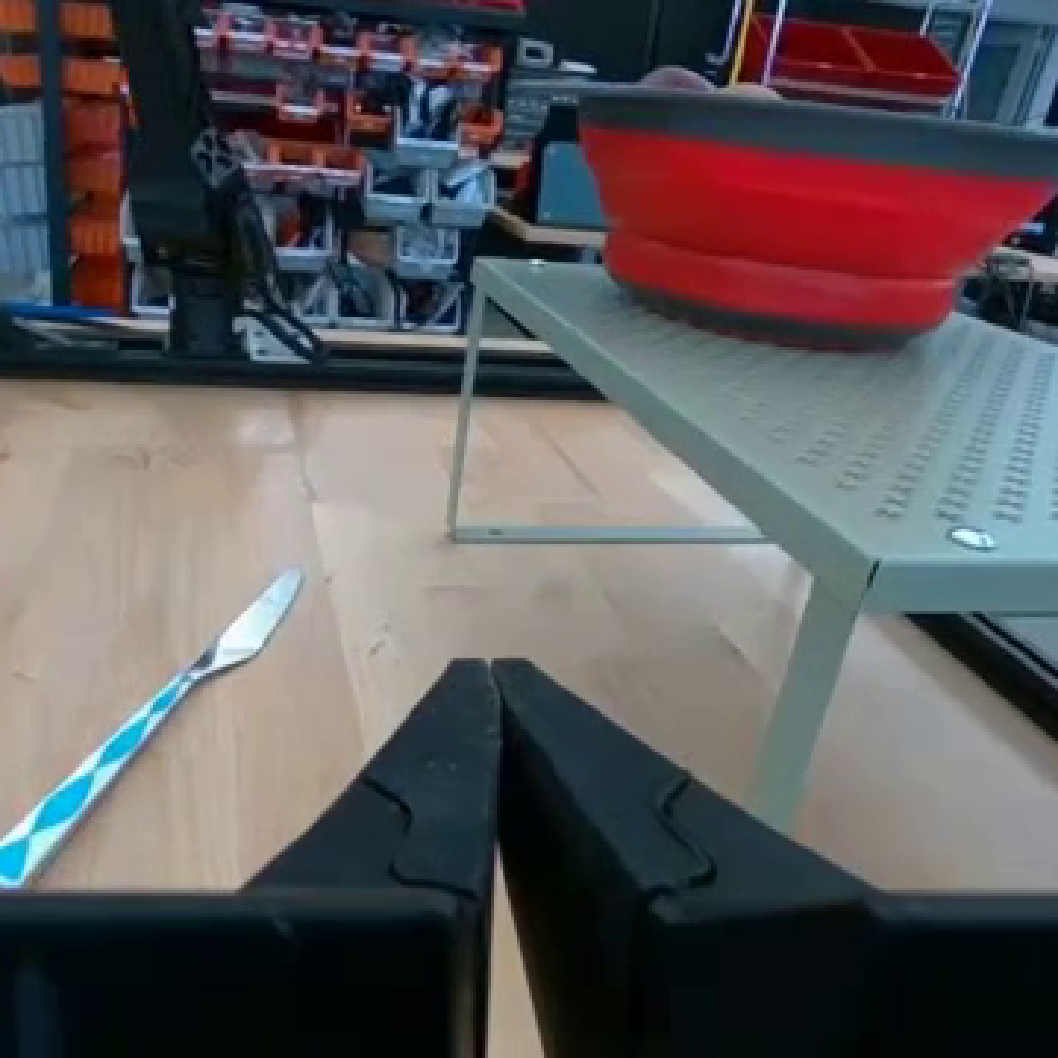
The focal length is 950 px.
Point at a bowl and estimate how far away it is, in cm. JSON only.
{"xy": [809, 216], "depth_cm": 32.0}
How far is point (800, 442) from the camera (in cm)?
25.4
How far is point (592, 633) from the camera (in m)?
0.453
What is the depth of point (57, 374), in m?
0.711
